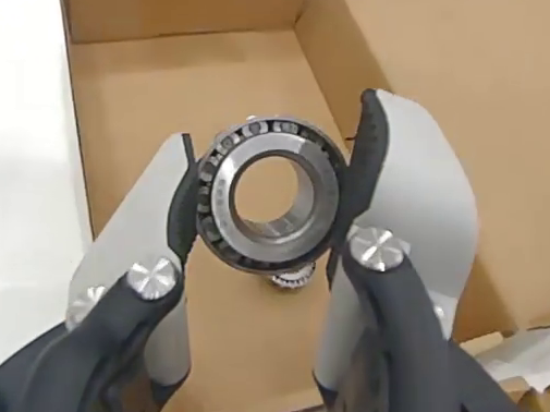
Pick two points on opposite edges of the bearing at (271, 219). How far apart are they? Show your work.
True size ≈ 3.8 cm
Edges: (271, 119), (271, 277)
Size in the image = 277 - 119 = 158 px
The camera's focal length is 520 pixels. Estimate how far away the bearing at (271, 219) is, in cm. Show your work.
Distance from the camera = focal length · true size / size in the image = 520 · 3.8 / 158 = 12.5 cm
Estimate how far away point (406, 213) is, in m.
0.094
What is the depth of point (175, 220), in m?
0.105
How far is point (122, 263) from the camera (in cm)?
9.3
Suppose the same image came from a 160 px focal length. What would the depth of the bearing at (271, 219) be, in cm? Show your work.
Distance from the camera = focal length · true size / size in the image = 160 · 3.8 / 158 = 3.8 cm
